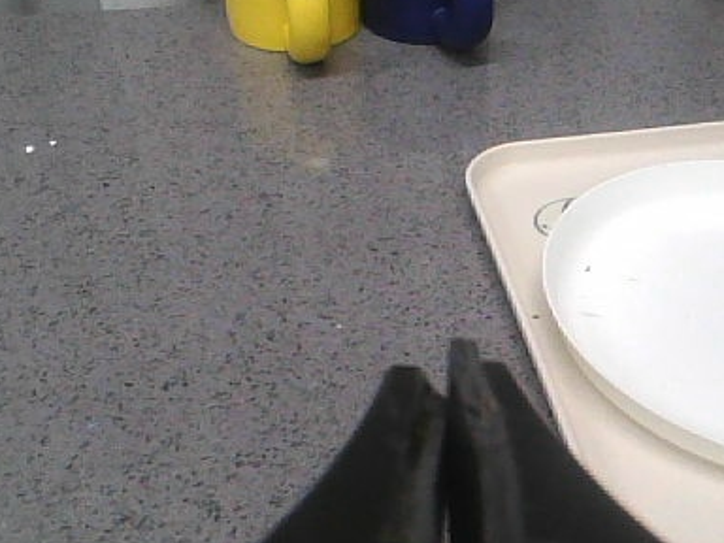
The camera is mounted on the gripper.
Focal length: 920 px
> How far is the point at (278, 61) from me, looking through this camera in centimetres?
57.7 cm
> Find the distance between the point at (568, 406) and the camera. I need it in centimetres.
33.9 cm
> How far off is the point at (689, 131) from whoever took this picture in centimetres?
46.8 cm
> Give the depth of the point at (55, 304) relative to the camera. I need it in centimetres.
40.2 cm
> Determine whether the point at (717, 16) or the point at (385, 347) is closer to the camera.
the point at (385, 347)
